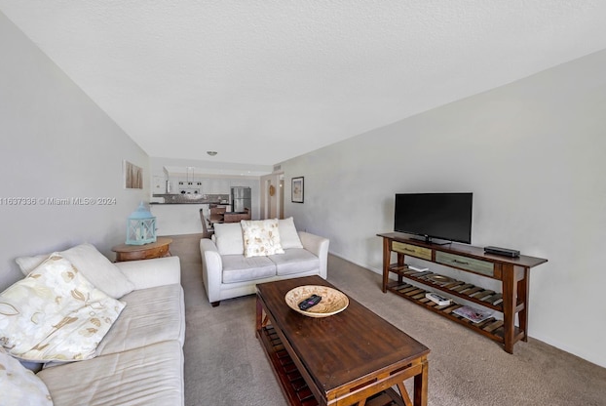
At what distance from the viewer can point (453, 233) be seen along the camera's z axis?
2.24 m

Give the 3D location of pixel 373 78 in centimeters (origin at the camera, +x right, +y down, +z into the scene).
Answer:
(61, -107, 196)

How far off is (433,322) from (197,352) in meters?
2.07

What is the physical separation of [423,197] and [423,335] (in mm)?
1340

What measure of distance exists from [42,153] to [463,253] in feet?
11.0

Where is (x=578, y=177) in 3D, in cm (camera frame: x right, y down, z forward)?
(208, -19, 173)

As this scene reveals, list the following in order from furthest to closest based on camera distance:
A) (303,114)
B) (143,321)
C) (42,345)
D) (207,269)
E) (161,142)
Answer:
(161,142) > (303,114) > (207,269) > (143,321) > (42,345)

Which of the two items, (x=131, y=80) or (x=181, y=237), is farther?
(x=181, y=237)

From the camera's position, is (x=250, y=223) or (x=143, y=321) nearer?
(x=143, y=321)

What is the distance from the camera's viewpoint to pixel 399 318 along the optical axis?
2227 mm

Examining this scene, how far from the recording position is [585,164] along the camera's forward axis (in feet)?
5.58

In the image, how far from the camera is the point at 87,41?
1464 mm

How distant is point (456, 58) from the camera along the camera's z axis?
1.68 meters

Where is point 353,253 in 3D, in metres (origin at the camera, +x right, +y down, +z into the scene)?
(0.86, 0.87, 3.95)

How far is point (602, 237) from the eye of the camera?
163 centimetres

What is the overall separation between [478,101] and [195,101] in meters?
2.90

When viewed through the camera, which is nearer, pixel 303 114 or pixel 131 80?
pixel 131 80

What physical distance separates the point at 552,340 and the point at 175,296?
3.01 meters

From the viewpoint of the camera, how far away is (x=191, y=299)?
101 inches

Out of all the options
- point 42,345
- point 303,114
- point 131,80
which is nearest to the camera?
point 42,345

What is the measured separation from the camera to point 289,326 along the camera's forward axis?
1.34m

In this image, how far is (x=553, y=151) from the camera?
1.85 meters

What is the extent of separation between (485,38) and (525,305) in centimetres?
207
